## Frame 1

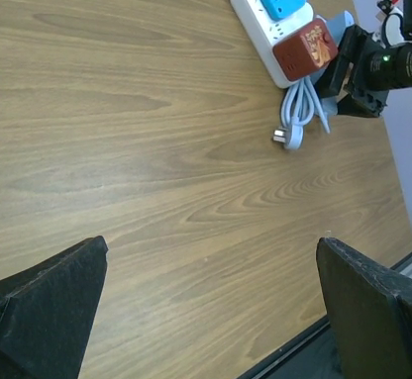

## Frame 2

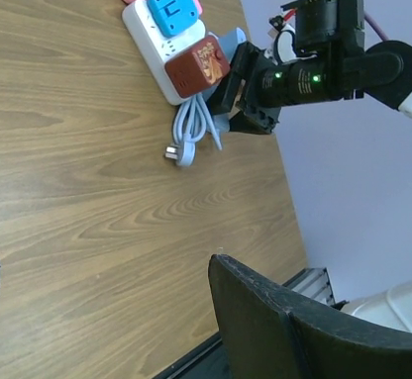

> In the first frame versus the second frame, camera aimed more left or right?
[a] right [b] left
[b] left
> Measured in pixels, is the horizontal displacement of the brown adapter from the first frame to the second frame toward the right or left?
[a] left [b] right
[a] left
